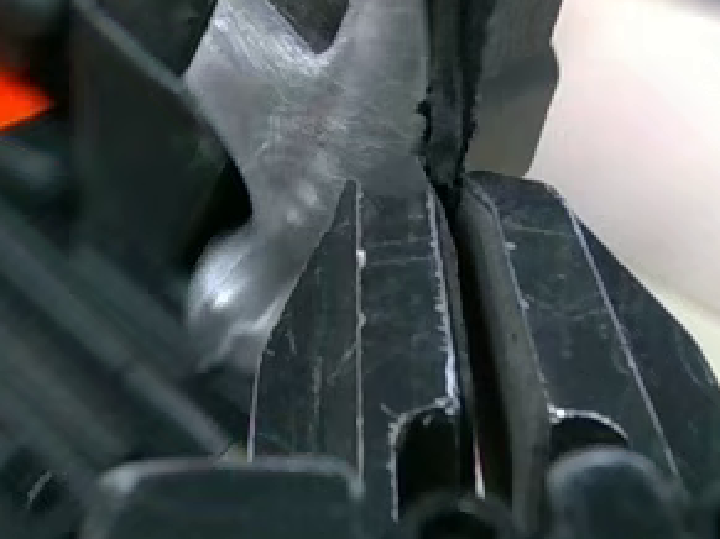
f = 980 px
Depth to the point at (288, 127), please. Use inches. Depth: 4.6 in.
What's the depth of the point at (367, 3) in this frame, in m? 0.097 m or so.
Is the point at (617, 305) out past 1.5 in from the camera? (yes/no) yes
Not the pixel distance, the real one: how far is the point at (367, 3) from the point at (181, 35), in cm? Straight line: 3.4 cm.
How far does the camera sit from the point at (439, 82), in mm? Looks like 101 mm.
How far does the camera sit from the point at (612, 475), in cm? Somewhere near 6.4 cm.
